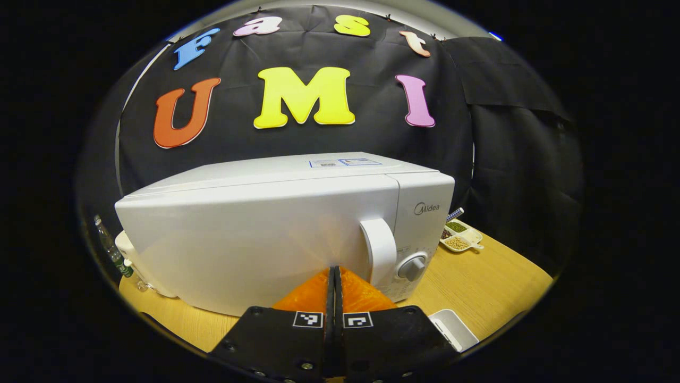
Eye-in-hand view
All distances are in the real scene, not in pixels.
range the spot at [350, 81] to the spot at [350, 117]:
17.8 cm
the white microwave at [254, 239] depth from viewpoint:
11.2 cm
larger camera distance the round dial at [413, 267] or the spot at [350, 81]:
the spot at [350, 81]
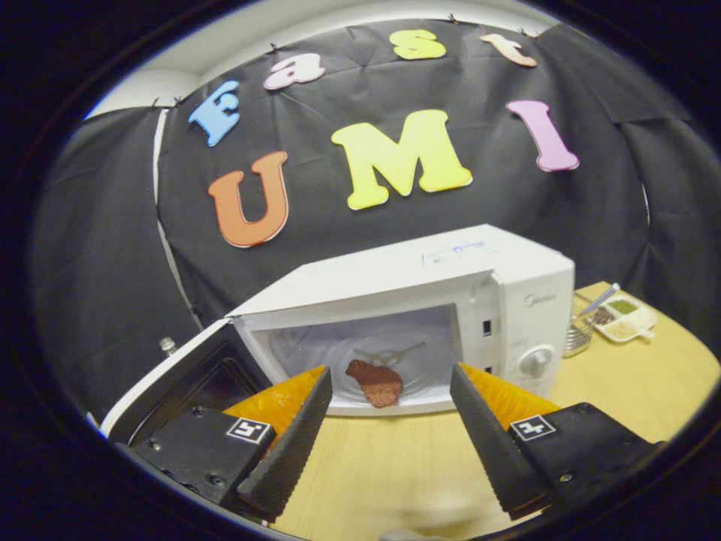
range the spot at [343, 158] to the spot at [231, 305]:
68.8 cm
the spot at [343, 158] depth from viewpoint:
63.9 cm
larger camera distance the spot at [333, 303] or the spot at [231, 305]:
the spot at [231, 305]
